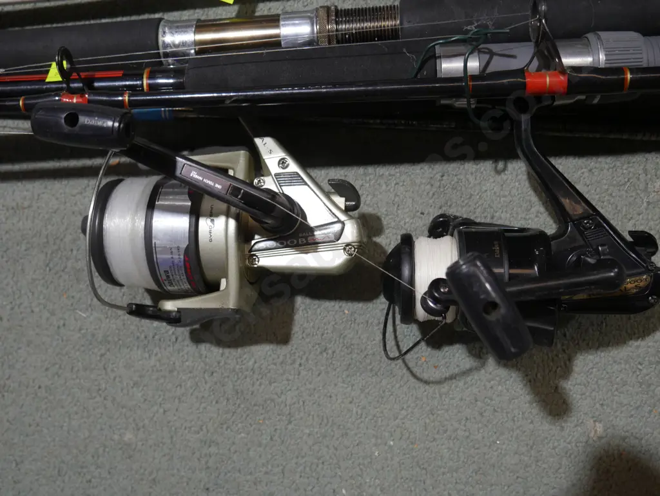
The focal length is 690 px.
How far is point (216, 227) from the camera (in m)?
0.293
